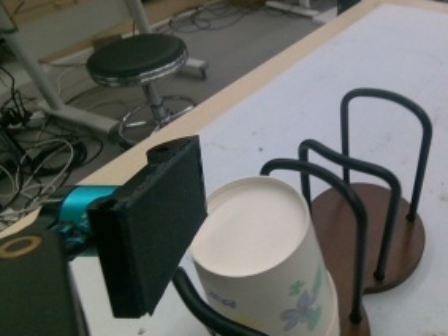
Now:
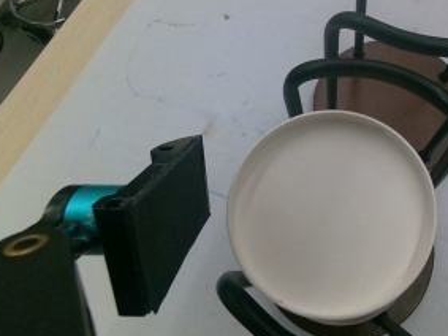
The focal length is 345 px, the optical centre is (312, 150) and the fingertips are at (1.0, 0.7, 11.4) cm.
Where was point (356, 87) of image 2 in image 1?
[339, 208]
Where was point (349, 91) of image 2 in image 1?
[332, 210]
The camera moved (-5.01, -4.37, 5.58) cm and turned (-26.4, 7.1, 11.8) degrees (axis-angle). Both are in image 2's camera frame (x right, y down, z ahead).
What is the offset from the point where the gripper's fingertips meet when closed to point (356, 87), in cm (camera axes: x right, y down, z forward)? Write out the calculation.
Same point in image 1: (339, 208)
Lens distortion: small
Without the rotation = (339, 208) rotated by (26.4, -7.1, -11.8) degrees = (291, 44)
Shift in x = 291 − 356 = -65 px
Pixels from centre = 291 − 312 = -21 px
Depth = (focal length × move right − pixels from centre × move ahead) ÷ shift = (345 × (-5.01) − (-21) × 5.58) ÷ (-65) = (-1728.45 − (-117.18)) ÷ (-65) = -1611.27 ÷ (-65) = 24.8 cm
Right of the camera = (x − centre x) × depth ÷ focal length = (356 − 312) × 24.8 ÷ 345 = 3.2 cm
Down from the camera = (y − centre y) × depth ÷ focal length = (87 − 150) × 24.8 ÷ 345 = -4.5 cm
Offset = (right, down, depth) − fingertips = (3.2, -4.5, 24.8) − (1.0, 0.7, 11.4) = (2.2, -5.2, 13.4) cm
Between the fingers? no
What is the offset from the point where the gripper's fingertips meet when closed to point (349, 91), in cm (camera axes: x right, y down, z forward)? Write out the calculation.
Same point in image 1: (332, 210)
Lens distortion: small
Without the rotation = (332, 210) rotated by (26.4, -7.1, -11.8) degrees = (284, 48)
Shift in x = 284 − 349 = -65 px
Pixels from centre = 284 − 312 = -28 px
Depth = (focal length × move right − pixels from centre × move ahead) ÷ shift = (345 × (-5.01) − (-28) × 5.58) ÷ (-65) = (-1728.45 − (-156.24)) ÷ (-65) = -1572.21 ÷ (-65) = 24.2 cm
Right of the camera = (x − centre x) × depth ÷ focal length = (349 − 312) × 24.2 ÷ 345 = 2.6 cm
Down from the camera = (y − centre y) × depth ÷ focal length = (91 − 150) × 24.2 ÷ 345 = -4.1 cm
Offset = (right, down, depth) − fingertips = (2.6, -4.1, 24.2) − (1.0, 0.7, 11.4) = (1.6, -4.8, 12.8) cm
Between the fingers? no
